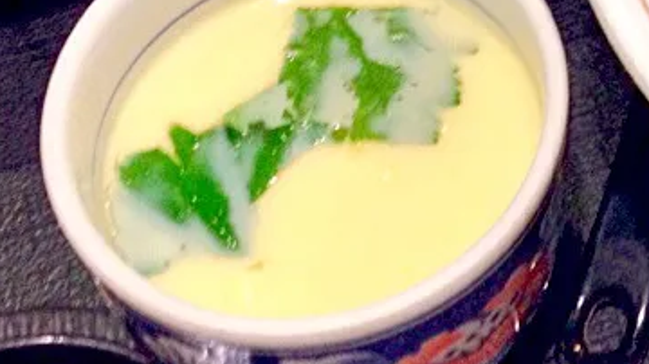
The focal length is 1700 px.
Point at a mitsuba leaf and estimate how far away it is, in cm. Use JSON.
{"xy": [300, 116], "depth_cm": 27.1}
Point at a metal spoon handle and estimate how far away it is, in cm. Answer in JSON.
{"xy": [624, 256], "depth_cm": 27.5}
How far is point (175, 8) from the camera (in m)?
0.275
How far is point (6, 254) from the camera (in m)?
0.288
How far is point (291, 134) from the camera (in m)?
0.269
